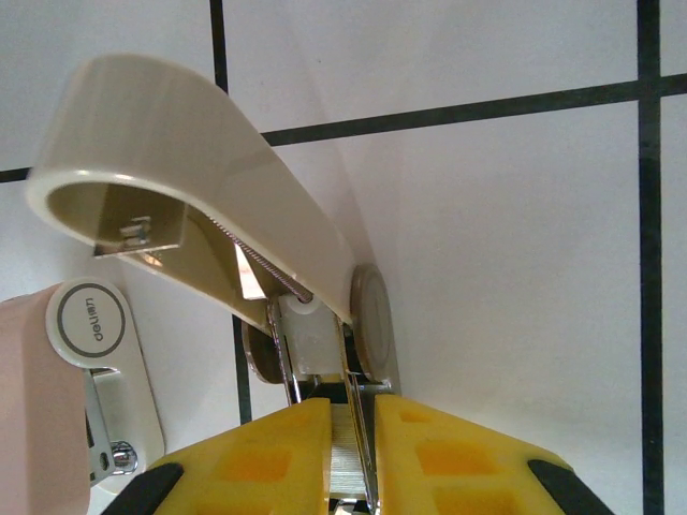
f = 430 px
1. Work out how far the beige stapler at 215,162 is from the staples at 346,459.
The straight-line distance between the beige stapler at 215,162 and the staples at 346,459 is 2.9 inches.
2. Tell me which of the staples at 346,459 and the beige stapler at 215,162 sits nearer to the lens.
Of the staples at 346,459 and the beige stapler at 215,162, the camera is closer to the beige stapler.
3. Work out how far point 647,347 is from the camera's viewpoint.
The distance from the camera to point 647,347 comes out to 3.5 inches.
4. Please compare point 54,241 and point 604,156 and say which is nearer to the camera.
When point 54,241 and point 604,156 are compared by distance to the camera, the closer is point 604,156.
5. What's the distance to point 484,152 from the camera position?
Point 484,152 appears at a camera distance of 3.8 inches.
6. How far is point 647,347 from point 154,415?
Straight-line distance, point 647,347 to point 154,415: 5.2 inches.
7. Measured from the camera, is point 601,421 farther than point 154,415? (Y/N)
N
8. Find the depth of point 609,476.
The camera is separated from point 609,476 by 3.7 inches.
